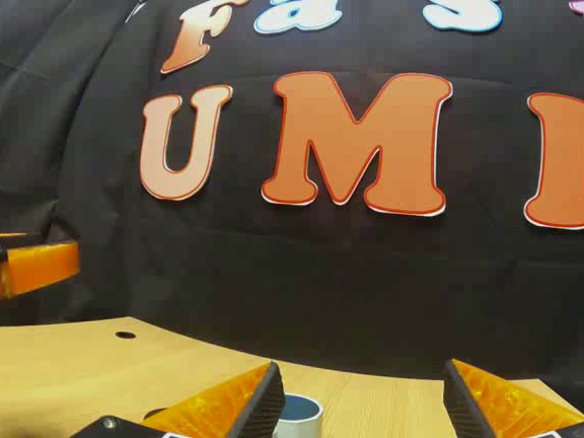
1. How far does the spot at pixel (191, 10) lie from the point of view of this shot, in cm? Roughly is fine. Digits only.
78
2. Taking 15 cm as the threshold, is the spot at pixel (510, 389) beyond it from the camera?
no
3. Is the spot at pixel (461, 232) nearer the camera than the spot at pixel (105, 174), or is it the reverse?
spot at pixel (461, 232)
